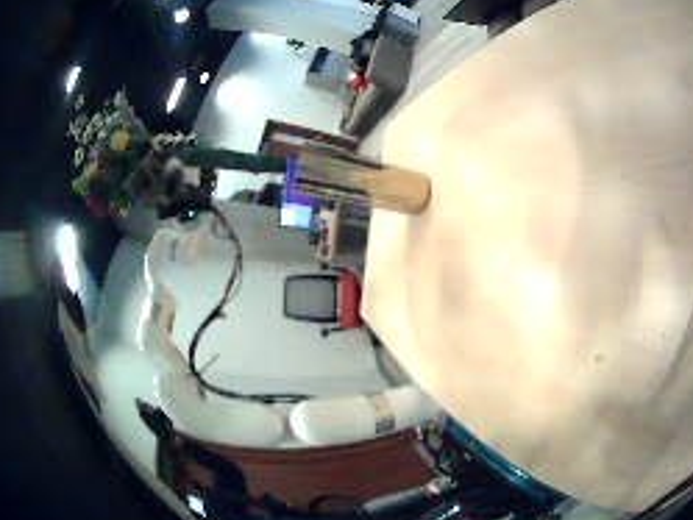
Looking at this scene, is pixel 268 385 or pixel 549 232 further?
pixel 268 385

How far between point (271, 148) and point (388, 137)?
3486mm

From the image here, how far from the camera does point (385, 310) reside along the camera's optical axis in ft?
1.998

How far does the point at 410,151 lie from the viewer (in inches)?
20.17

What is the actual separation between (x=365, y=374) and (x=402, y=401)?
196.9 centimetres

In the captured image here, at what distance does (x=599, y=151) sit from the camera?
8.7 centimetres

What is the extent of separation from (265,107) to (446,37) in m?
3.193

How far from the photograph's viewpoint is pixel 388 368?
210.5cm

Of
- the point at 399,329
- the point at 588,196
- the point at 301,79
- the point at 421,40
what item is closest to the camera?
the point at 588,196

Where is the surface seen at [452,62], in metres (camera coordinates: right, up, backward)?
(0.830, 1.836, -1.214)

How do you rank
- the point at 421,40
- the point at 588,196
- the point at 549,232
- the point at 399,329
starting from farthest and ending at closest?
1. the point at 421,40
2. the point at 399,329
3. the point at 549,232
4. the point at 588,196

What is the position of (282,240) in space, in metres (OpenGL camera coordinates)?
(-0.774, 0.214, -2.585)

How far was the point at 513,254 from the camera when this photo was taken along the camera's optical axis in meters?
0.215

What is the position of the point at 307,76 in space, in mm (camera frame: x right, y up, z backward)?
(-976, 3143, -2966)

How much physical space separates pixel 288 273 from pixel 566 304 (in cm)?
262.9

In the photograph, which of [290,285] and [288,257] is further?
[288,257]

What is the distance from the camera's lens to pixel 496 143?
0.760 ft

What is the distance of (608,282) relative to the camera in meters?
0.096

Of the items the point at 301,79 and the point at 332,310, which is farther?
the point at 301,79

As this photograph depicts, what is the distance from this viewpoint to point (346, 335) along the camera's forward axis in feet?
7.952

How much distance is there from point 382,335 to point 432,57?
2752 mm

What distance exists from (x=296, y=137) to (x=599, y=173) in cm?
417.3

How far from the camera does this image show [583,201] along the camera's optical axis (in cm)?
11.8
